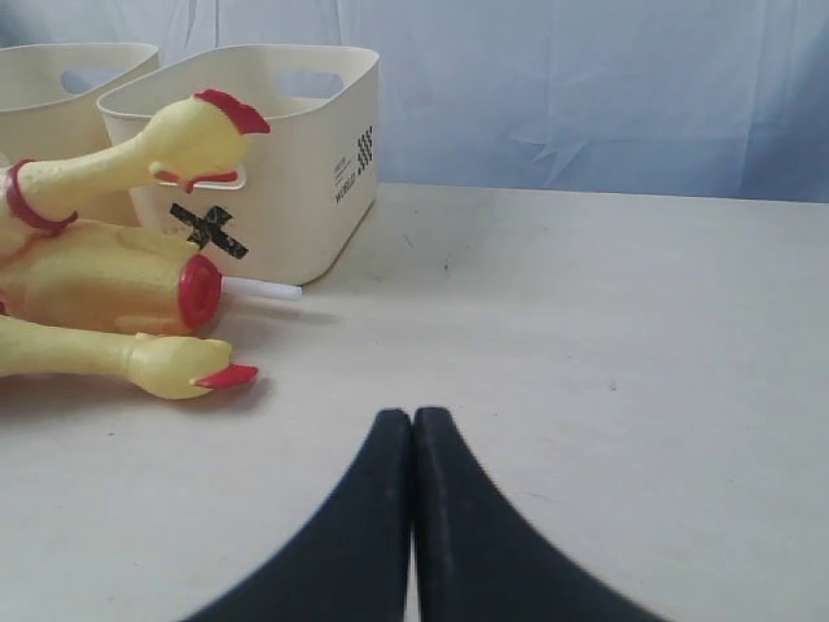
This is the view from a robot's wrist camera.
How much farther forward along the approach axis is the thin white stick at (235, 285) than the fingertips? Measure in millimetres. About 372 mm.
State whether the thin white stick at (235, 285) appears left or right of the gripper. Left, no doubt.
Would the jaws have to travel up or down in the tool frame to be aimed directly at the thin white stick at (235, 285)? Move down.
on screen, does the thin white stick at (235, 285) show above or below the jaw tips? In the image, the thin white stick at (235, 285) is above the jaw tips.
